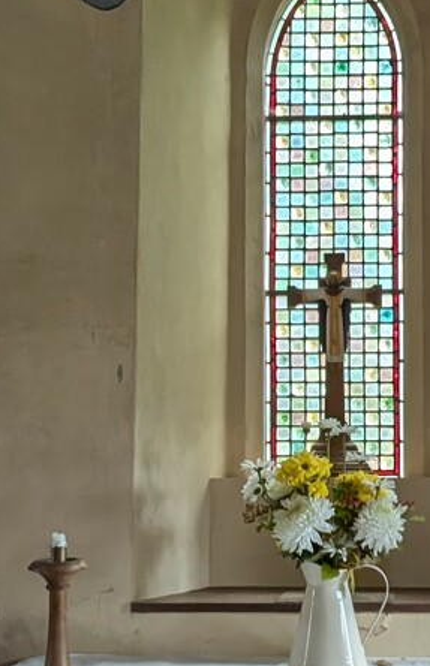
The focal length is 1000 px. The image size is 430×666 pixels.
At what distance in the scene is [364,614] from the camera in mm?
3036

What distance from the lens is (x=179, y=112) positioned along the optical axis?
362 cm

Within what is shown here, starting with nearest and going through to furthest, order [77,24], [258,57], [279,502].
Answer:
[279,502] → [77,24] → [258,57]

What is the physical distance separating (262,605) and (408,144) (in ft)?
6.09

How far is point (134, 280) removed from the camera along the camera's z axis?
325cm

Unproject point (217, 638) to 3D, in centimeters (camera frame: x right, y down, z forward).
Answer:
(1, 96, 307)

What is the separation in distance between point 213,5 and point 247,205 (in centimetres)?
75

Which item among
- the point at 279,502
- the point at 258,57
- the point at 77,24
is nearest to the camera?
the point at 279,502

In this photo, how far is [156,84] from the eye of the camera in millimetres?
3484

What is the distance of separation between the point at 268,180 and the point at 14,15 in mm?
1093

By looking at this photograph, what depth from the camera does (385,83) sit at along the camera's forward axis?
13.0 ft

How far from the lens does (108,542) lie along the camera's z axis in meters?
3.14

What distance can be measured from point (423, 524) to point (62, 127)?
1.81m

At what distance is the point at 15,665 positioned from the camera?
3077 mm

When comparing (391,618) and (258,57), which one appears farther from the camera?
(258,57)

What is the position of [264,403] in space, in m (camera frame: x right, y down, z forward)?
(0.19, 0.27, 3.83)

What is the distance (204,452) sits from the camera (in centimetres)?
363

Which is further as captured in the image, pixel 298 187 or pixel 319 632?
pixel 298 187

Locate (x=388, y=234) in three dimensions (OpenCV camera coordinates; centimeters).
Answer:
(67, -37, 384)

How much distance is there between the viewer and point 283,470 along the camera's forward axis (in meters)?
2.63

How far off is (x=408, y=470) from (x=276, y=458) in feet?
1.65

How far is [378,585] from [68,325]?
56.3 inches

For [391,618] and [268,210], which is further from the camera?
[268,210]
